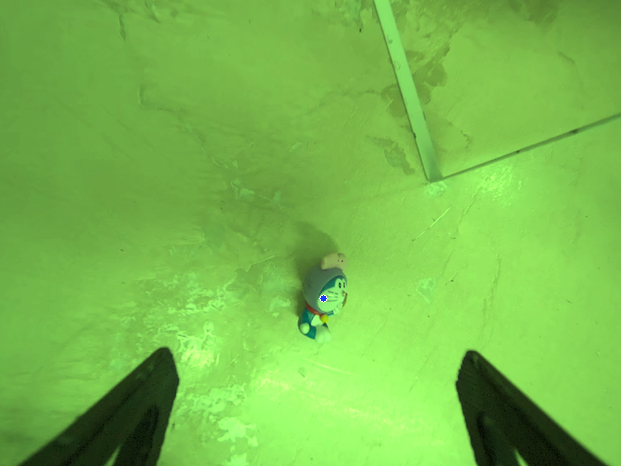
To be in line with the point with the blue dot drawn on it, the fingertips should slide 0.003m right.
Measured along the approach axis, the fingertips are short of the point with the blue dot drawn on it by 0.069m.
